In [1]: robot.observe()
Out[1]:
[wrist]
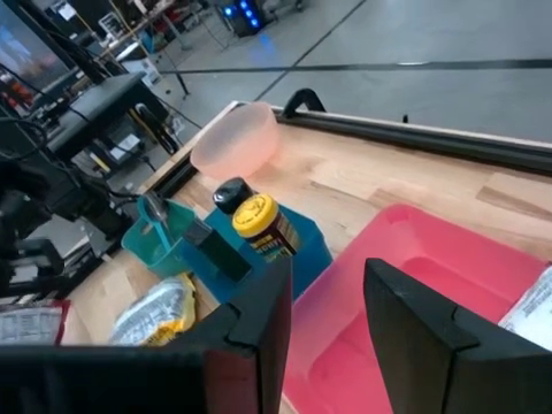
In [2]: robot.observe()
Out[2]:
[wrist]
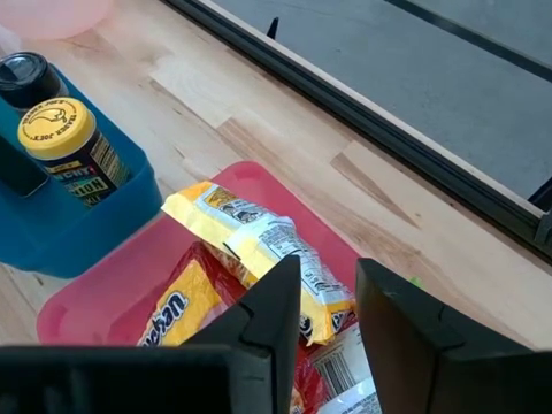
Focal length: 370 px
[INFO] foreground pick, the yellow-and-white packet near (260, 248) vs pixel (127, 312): the yellow-and-white packet near (260, 248)
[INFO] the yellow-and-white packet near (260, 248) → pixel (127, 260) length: 12.7cm
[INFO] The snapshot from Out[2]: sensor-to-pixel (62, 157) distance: 26.8cm
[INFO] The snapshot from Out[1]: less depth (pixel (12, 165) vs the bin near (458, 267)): the bin near (458, 267)
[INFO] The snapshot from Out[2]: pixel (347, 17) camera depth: 184.8cm
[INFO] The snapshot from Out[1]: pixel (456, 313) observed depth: 6.8cm
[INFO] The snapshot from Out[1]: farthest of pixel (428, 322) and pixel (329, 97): pixel (329, 97)
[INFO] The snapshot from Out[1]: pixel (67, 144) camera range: 112.1cm
